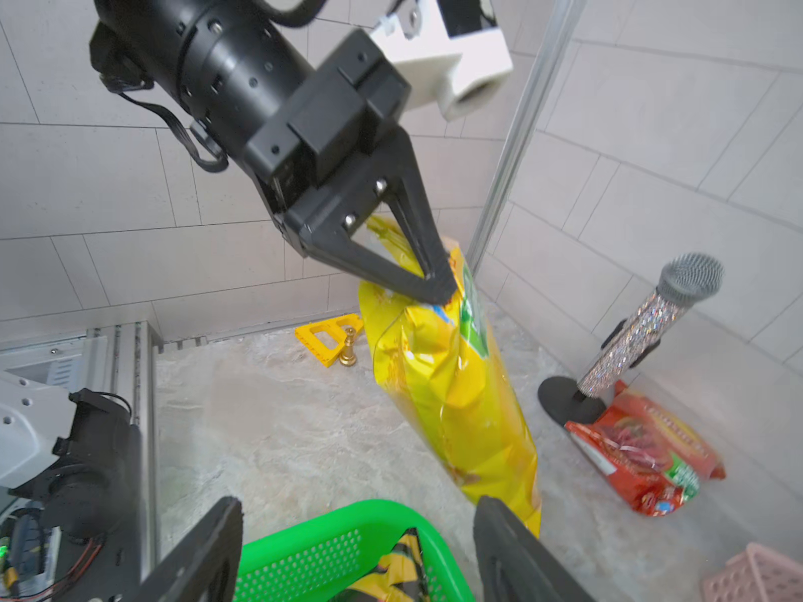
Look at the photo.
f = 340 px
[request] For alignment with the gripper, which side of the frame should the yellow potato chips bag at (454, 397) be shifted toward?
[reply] left
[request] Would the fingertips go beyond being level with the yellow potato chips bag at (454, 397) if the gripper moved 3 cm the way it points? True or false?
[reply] false
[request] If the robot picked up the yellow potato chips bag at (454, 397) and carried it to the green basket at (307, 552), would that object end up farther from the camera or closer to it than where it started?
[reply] farther
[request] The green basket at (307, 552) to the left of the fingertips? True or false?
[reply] true
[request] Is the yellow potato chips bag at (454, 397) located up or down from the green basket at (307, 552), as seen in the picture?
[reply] up
